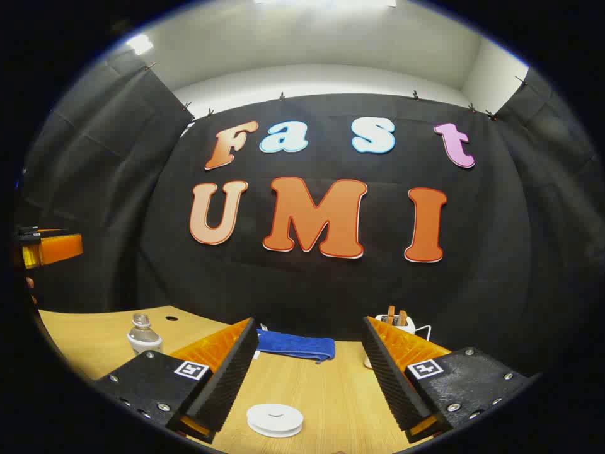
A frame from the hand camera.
### How far away does the point at (391, 176) sit from the point where this was shot?
The depth is 0.64 m.

### What's the camera's distance to the point at (360, 128)?
The depth is 0.74 m.

### Who's farther from the camera here, the folded blue cloth or the point at (201, 141)?
The point at (201, 141) is further.

